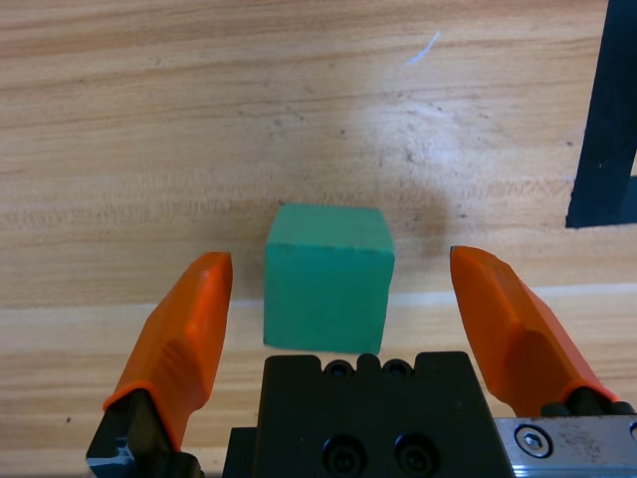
Question: Which one's nearer, pixel (208, 71) or pixel (534, 286)?
Answer: pixel (208, 71)

Question: How much more distant than pixel (516, 335) is pixel (88, 346), in centimeters? Number only.
Answer: 9.1

Question: How far away does pixel (75, 345) sit from the point where this was shot, in centimeters? Number only.
Answer: 18.9

Question: distance from camera to pixel (566, 317), in centimeters? Number only.
Answer: 17.3

Question: Estimate the distance that separates pixel (88, 346) and pixel (534, 286). (Unit: centimeters) Number only.
Answer: 20.9

Question: In the actual world, pixel (75, 345) is how far from pixel (208, 71), in centimeters? Number only.
Answer: 14.5

Question: What's the spatial distance between pixel (90, 352) and pixel (566, 317), in centimeters? Number only.
Answer: 22.4

Question: Estimate depth: pixel (90, 352). (Unit: centimeters) Number only.
Answer: 19.0

